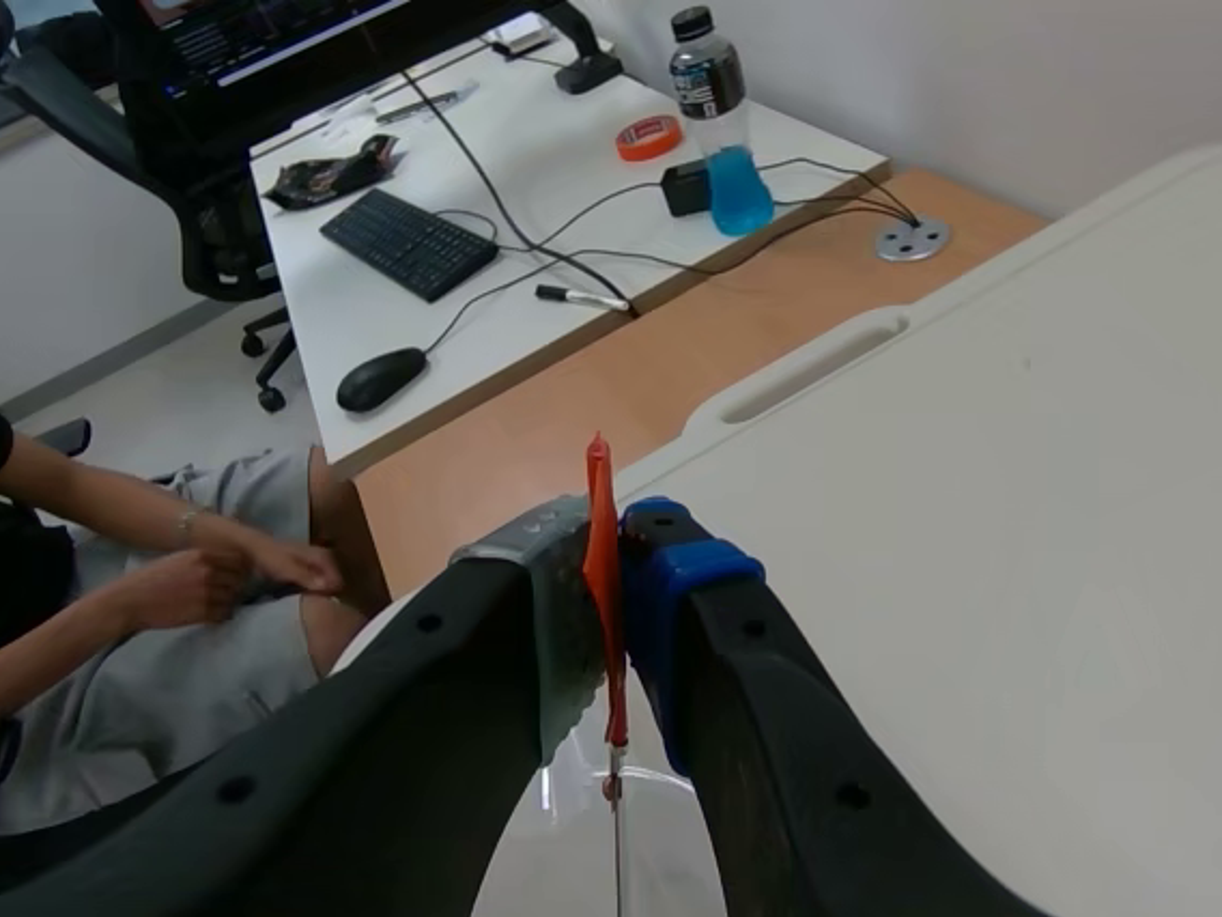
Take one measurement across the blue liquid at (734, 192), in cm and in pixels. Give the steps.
Real size ≈ 8.8 cm
Edge pixels: (716, 153), (753, 230)
Size in pixels = √((753 − 716)² + (230 − 153)²) = 85 px
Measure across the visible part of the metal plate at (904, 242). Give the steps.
Real size ≈ 7.2 cm
Edge pixels: (876, 249), (949, 230)
Size in pixels = √((949 − 876)² + (249 − 230)²) = 75 px
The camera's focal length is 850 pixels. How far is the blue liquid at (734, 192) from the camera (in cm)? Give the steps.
Depth = focal length × real size ÷ size in pixels = 850 × 8.8 ÷ 85 = 88.0 cm
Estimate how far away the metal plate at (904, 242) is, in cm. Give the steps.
Depth = focal length × real size ÷ size in pixels = 850 × 7.2 ÷ 75 = 81.6 cm
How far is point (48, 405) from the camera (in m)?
2.755
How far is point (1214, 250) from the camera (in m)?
0.377
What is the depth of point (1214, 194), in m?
0.403
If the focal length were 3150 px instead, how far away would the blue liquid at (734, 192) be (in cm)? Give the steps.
Depth = focal length × real size ÷ size in pixels = 3150 × 8.8 ÷ 85 = 326.1 cm
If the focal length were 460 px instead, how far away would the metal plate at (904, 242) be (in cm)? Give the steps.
Depth = focal length × real size ÷ size in pixels = 460 × 7.2 ÷ 75 = 44.2 cm
